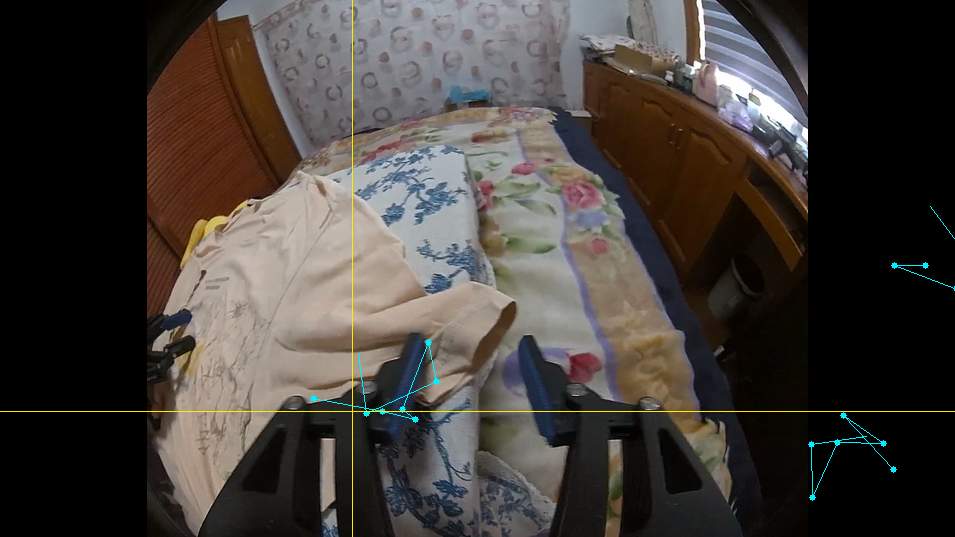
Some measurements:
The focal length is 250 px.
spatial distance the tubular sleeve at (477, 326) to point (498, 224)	48 cm
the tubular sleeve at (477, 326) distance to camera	12 cm
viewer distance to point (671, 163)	79 cm
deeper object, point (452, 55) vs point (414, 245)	point (452, 55)
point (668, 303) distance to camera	38 cm
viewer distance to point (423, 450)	10 cm
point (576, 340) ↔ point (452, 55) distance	193 cm
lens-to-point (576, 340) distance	38 cm
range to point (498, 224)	57 cm
